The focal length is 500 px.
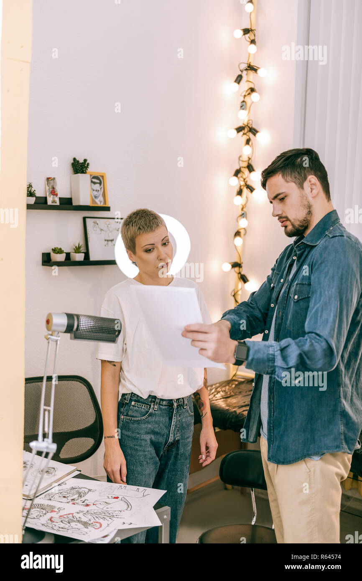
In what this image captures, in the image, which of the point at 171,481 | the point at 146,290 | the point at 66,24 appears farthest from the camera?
the point at 66,24

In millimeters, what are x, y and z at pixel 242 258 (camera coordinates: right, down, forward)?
(464, -245, 3787)

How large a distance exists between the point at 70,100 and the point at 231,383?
2.14 m

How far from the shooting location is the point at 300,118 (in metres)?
3.36

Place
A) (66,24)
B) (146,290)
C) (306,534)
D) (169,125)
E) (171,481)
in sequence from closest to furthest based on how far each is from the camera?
(146,290), (306,534), (171,481), (66,24), (169,125)

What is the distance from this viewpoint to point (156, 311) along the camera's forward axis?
3.94 feet

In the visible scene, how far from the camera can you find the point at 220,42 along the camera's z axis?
11.6ft

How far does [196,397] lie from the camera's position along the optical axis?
2020 millimetres

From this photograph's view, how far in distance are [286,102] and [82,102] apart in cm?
148

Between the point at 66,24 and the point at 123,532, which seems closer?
the point at 123,532

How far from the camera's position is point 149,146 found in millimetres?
3061

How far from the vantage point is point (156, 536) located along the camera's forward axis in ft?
5.56

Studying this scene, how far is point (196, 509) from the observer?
322 cm

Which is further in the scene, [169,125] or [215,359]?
[169,125]

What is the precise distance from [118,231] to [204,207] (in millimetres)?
860

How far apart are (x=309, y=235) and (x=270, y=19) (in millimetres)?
2654

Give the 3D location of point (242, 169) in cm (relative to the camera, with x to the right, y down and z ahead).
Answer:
(45, -89, 368)

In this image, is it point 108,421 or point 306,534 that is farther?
point 108,421

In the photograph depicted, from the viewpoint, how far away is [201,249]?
352 centimetres

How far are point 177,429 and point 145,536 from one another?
37 centimetres

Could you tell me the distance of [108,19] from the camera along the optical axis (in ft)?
9.11

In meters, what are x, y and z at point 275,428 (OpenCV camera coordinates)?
(0.28, 0.41, 1.50)

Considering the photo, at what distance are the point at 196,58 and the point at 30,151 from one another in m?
1.49
